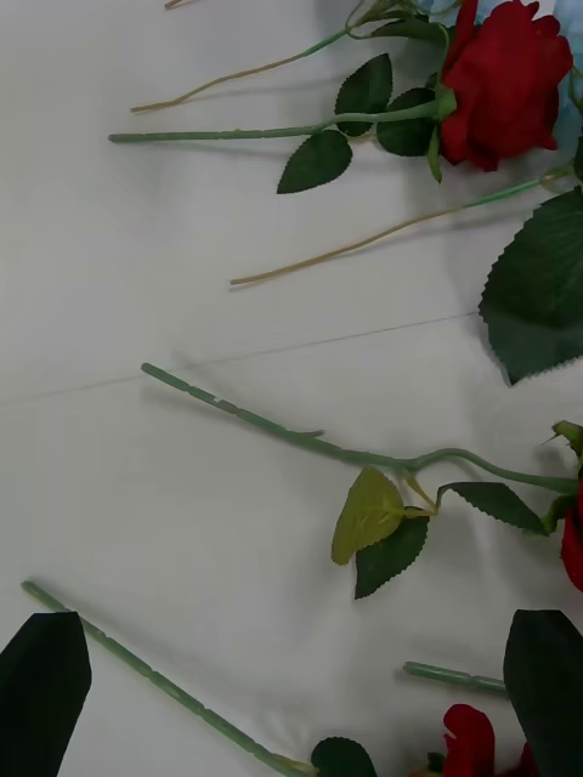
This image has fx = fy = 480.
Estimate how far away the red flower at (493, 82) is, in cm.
26.5
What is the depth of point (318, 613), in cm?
24.7
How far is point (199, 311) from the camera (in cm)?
31.2
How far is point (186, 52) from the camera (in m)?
0.386
